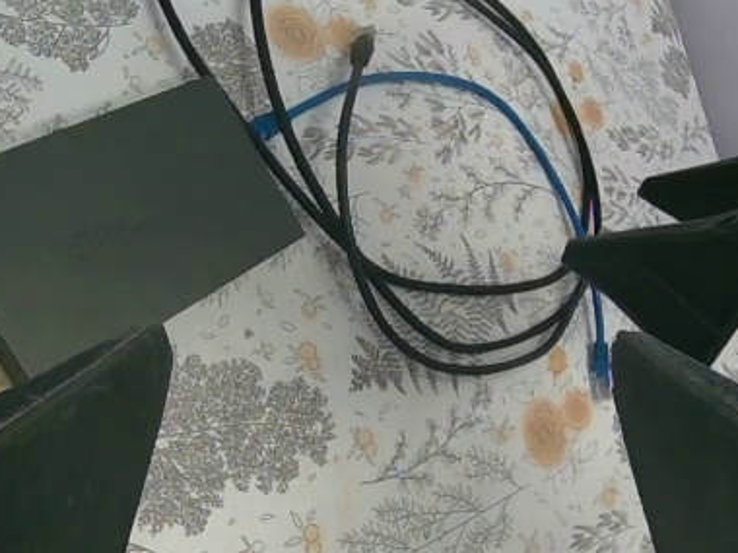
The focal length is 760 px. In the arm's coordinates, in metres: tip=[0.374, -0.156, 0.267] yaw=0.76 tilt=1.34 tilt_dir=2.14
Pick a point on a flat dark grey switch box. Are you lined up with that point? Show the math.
Flat dark grey switch box: pixel (100, 247)
Going straight down, the gripper lands at: (36, 460)
Error right in the image: about 0.004 m
Error up in the image: about 0.091 m
Image right, in the arm's axes = (cos(yaw), sin(yaw)) = (cos(0.76), sin(0.76)) = (0.725, 0.689)
Image up, in the arm's axes = (-sin(yaw), cos(yaw)) = (-0.689, 0.725)
Move = error right * image right + error up * image up = 0.004 * (0.725, 0.689) + 0.091 * (-0.689, 0.725) = (-0.060, 0.069) m
New position = tip + move = (0.374, -0.156) + (-0.060, 0.069) = (0.314, -0.087) m
Length of the move = sqrt((-0.060)^2 + 0.069^2) = 0.091 m
Lined up (within 0.02 m)? 0.091 >= 0.02, so no
